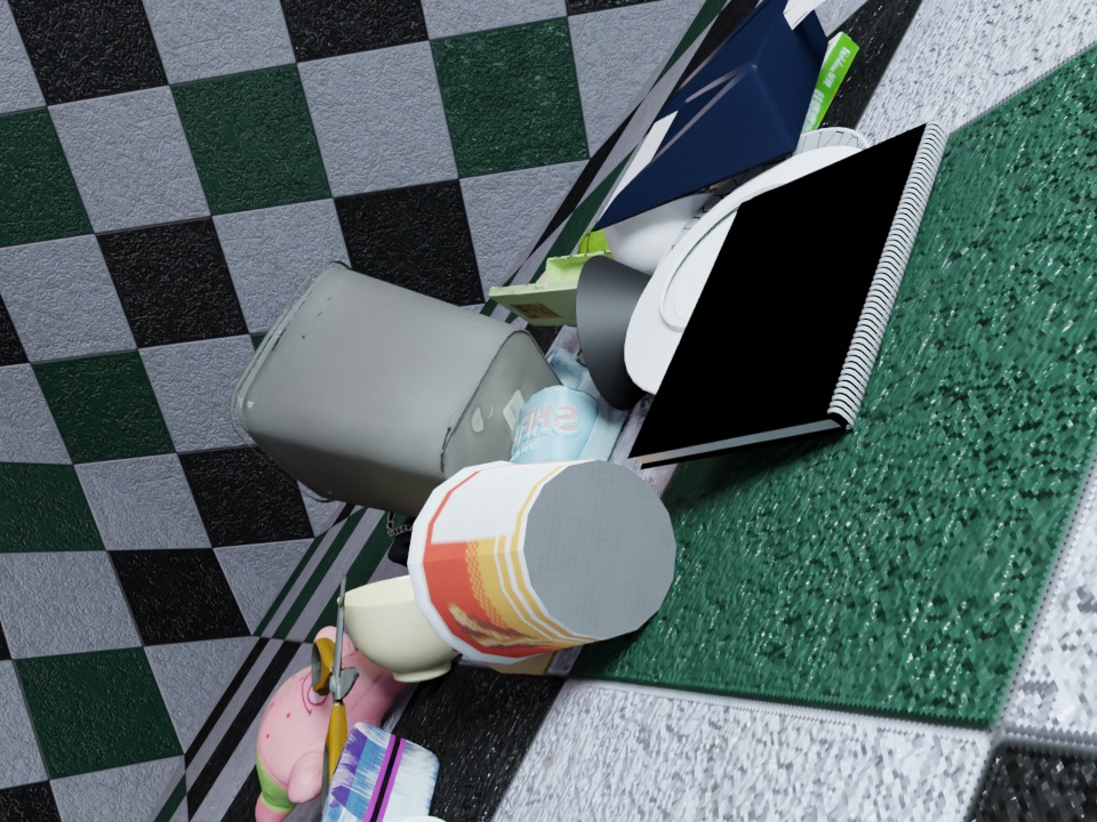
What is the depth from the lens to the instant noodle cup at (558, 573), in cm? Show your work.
Edge pixels: (408, 558), (676, 558)
Real size across the line of sight ≈ 15.4 cm
Size in the image = 676 - 408 = 268 px
Focal length ≈ 1050 px
Distance = focal length * real size / size in the image = 1050 * 15.4 / 268 = 60.3 cm
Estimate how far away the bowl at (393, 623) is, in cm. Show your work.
Edge pixels: (365, 584), (426, 680)
Real size across the line of sight ≈ 9.4 cm
Size in the image = sqrt((426 - 365)^2 + (680 - 584)^2) = 114 px
Distance = focal length * real size / size in the image = 1050 * 9.4 / 114 = 86.6 cm
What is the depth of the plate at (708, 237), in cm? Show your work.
Edge pixels: (833, 146), (633, 384)
Real size across the line of sight ≈ 20.3 cm
Size in the image = sqrt((833 - 633)^2 + (384 - 146)^2) = 311 px
Distance = focal length * real size / size in the image = 1050 * 20.3 / 311 = 68.5 cm
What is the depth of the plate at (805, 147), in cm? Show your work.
Edge pixels: (658, 260), (868, 138)
Real size across the line of sight ≈ 16.7 cm
Size in the image = sqrt((868 - 658)^2 + (260 - 138)^2) = 243 px
Distance = focal length * real size / size in the image = 1050 * 16.7 / 243 = 72.2 cm
